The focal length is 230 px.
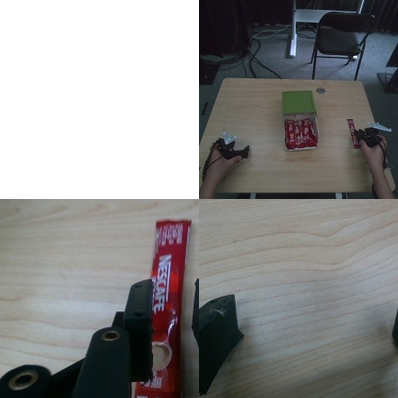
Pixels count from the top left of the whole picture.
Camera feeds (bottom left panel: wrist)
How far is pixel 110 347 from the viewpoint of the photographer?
6.8 centimetres

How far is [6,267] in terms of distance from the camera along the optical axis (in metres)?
0.202

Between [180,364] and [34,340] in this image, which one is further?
[34,340]

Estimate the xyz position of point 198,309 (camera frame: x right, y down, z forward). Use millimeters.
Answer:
(40, 5, 90)

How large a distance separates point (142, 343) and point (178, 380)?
4.7cm

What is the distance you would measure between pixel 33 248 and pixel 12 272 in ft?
0.082

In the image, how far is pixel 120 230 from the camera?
0.183 metres

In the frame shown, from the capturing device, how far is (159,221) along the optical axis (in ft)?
0.548

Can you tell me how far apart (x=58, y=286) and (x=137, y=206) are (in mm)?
92

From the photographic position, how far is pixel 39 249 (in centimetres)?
20.1

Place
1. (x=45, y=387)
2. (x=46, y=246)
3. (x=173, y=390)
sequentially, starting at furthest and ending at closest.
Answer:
1. (x=46, y=246)
2. (x=173, y=390)
3. (x=45, y=387)

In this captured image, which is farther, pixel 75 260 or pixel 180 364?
pixel 75 260

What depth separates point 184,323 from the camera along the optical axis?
0.129 m

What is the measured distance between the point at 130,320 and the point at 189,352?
0.064 meters

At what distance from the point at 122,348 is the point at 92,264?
0.378 feet

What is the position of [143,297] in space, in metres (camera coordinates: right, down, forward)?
(0.017, 0.000, 0.086)

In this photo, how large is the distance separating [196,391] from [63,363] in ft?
0.249

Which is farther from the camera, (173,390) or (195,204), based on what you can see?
(195,204)

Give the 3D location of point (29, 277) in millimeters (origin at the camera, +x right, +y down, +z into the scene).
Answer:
(-51, -16, 188)

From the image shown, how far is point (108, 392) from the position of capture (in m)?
0.052

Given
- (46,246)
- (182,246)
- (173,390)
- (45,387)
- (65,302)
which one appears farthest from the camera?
(46,246)

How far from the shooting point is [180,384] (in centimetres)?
10.9

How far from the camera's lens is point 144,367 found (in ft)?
0.260
